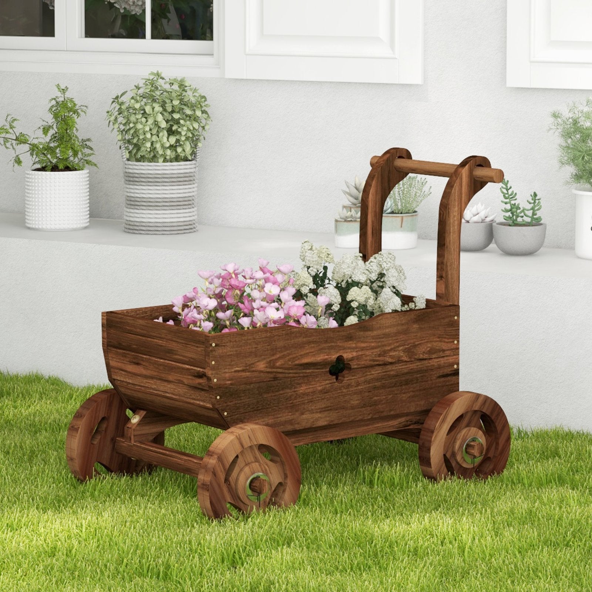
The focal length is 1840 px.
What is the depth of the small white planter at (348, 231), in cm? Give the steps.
Endpoints: (347, 220), (347, 248)
Physical size ≈ 9.5 cm
Size in the image = 248 - 220 = 28 px
Depth = focal length · physical size / size in the image = 1840 · 9.5 / 28 = 624.3 cm
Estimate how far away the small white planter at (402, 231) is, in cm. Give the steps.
Endpoints: (399, 214), (399, 249)
Physical size ≈ 12.0 cm
Size in the image = 249 - 214 = 35 px
Depth = focal length · physical size / size in the image = 1840 · 12.0 / 35 = 630.9 cm
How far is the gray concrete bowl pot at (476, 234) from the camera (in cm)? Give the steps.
Endpoints: (460, 236), (493, 236)
Physical size ≈ 10.9 cm
Size in the image = 493 - 460 = 33 px
Depth = focal length · physical size / size in the image = 1840 · 10.9 / 33 = 607.8 cm
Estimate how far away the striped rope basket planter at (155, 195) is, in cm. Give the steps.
Endpoints: (160, 163), (160, 234)
Physical size ≈ 26.4 cm
Size in the image = 234 - 163 = 71 px
Depth = focal length · physical size / size in the image = 1840 · 26.4 / 71 = 684.2 cm
